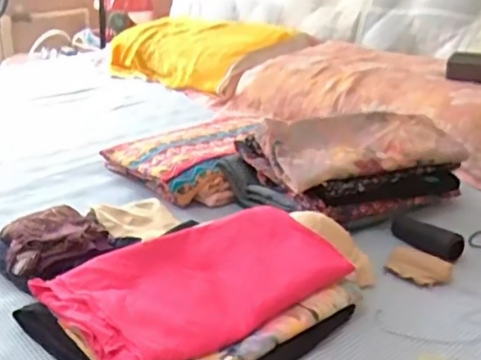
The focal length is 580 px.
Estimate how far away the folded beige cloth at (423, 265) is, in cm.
78.1
